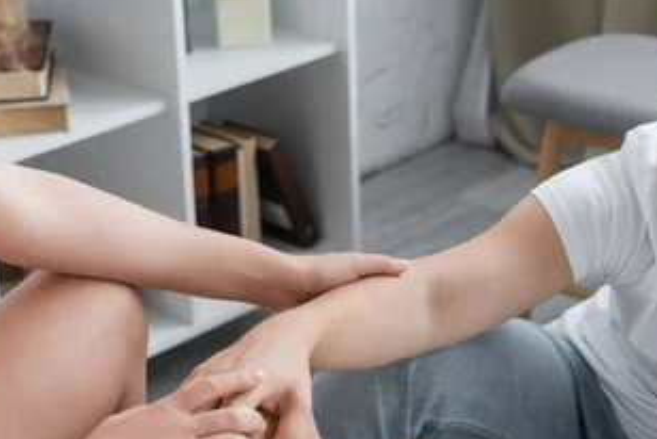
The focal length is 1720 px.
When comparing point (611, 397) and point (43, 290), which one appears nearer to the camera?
point (43, 290)

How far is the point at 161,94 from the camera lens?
2.40 meters

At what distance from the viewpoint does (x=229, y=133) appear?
2.68 m

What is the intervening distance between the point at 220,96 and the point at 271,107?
0.13 meters

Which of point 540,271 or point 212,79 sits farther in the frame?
point 212,79

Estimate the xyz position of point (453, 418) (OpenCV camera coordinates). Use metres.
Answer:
(0.13, 0.20, 1.75)

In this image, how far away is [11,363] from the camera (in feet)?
4.82

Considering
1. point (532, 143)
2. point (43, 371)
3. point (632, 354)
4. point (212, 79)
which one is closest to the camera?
point (43, 371)

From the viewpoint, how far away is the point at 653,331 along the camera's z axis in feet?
5.73

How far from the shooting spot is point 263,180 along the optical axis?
8.98ft

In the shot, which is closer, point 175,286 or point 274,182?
point 175,286

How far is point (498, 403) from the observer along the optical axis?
1.76 meters

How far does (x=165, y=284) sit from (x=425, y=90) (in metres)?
1.78

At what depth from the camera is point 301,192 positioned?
2.76m

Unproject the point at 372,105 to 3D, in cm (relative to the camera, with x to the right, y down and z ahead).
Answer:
(8, -22, 326)

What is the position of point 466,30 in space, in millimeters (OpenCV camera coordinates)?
(273, -375, 3406)

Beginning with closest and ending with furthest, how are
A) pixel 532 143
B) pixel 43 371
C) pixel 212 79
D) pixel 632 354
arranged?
pixel 43 371 < pixel 632 354 < pixel 212 79 < pixel 532 143

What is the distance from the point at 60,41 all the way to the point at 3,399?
3.74 ft

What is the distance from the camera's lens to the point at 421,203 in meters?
3.15

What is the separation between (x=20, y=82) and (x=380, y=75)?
1.11 metres

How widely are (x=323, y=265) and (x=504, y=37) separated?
169 centimetres

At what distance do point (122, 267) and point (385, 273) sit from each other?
256 millimetres

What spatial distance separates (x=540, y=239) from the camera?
170cm
